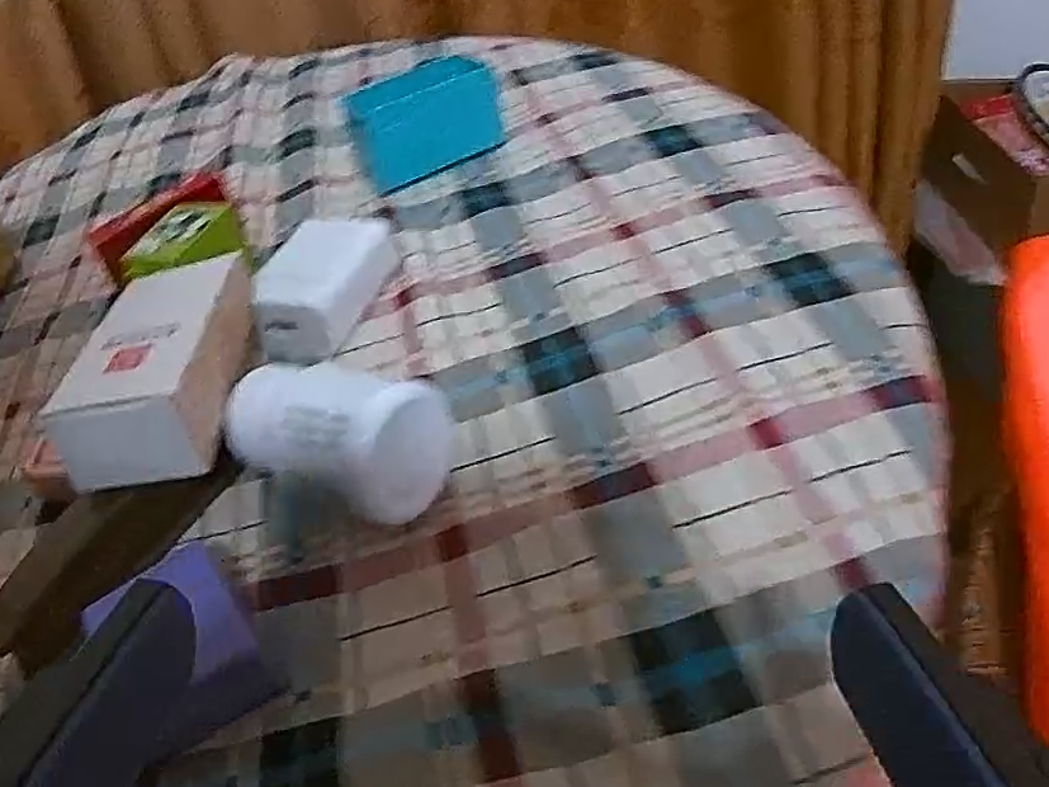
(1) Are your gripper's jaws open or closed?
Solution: My gripper's jaws are wide open.
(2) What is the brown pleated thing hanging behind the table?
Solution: It looks like a brown curtain.
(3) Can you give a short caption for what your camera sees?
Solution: Small boxes and a white bottle on a plaid tablecloth
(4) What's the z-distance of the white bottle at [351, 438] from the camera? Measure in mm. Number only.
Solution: 173
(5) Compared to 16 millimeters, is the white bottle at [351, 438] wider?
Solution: Yes
